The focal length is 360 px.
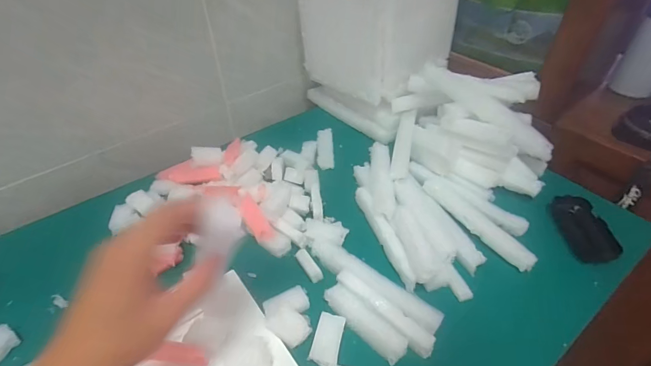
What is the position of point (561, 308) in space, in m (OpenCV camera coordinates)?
(0.285, 0.151, 0.439)

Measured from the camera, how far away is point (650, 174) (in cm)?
55.4

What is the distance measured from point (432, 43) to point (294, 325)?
0.560m

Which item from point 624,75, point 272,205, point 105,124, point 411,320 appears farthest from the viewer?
point 624,75

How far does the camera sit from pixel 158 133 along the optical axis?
686 millimetres

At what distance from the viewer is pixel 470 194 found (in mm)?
565

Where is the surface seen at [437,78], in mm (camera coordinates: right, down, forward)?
(173, -162, 564)

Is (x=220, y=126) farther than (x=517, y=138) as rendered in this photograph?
Yes

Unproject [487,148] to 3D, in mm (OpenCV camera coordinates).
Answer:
(236, -50, 531)

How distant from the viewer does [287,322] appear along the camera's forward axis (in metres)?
0.418

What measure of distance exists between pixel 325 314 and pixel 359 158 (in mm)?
320

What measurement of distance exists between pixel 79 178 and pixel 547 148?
2.563ft

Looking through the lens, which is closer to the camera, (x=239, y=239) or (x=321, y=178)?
(x=239, y=239)

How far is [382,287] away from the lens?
442mm

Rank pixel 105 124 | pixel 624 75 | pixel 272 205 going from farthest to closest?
pixel 624 75, pixel 105 124, pixel 272 205

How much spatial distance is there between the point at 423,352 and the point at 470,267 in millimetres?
136

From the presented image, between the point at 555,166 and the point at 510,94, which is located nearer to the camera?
the point at 510,94

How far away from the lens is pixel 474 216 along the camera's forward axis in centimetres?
53.4

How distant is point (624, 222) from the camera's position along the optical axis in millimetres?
522

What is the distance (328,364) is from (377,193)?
251 mm

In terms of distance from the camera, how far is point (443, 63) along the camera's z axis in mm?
725

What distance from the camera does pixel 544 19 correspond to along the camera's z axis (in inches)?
26.91

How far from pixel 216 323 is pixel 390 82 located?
48.7 cm
